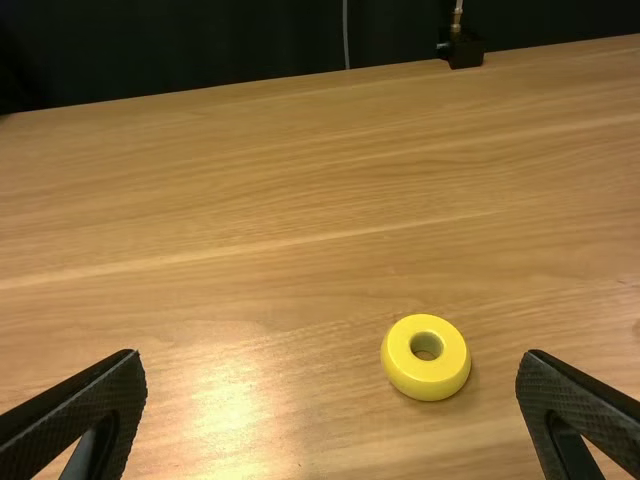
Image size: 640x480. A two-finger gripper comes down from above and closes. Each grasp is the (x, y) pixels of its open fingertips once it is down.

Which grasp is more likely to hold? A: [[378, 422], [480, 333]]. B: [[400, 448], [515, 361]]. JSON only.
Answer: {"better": "A", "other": "slips"}

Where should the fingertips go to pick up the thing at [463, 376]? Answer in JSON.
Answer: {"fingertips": [[364, 349], [487, 382]]}

